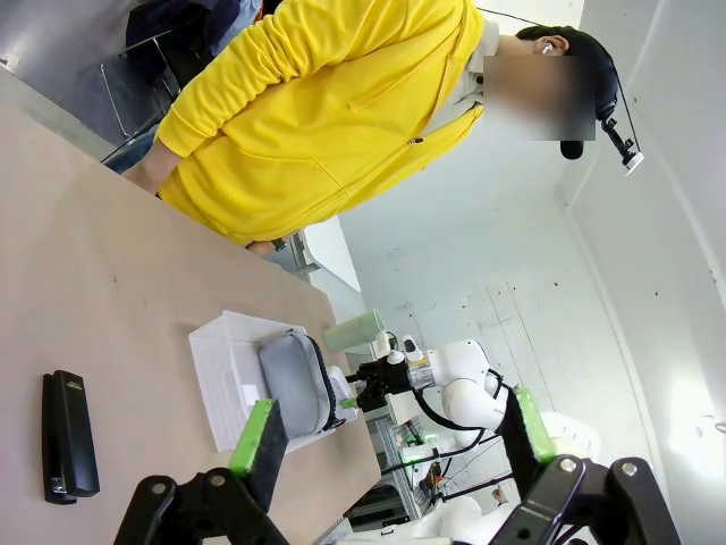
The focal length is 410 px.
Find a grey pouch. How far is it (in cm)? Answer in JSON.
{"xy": [290, 382], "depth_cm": 70.9}
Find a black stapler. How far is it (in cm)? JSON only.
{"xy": [68, 437], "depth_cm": 25.7}
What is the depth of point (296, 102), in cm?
63.0
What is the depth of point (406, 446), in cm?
192.9
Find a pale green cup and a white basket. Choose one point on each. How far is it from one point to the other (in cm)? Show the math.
Pale green cup: at (355, 332), depth: about 111.5 cm
White basket: at (221, 375), depth: about 52.5 cm
Offset across the image: about 17.2 cm
Depth offset = 111.5 - 52.5 = 59.0 cm
Distance = sqrt(offset across the image^2 + depth offset^2) = sqrt(17.2^2 + 59.0^2) = 61.5 cm
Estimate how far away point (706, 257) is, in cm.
163.9
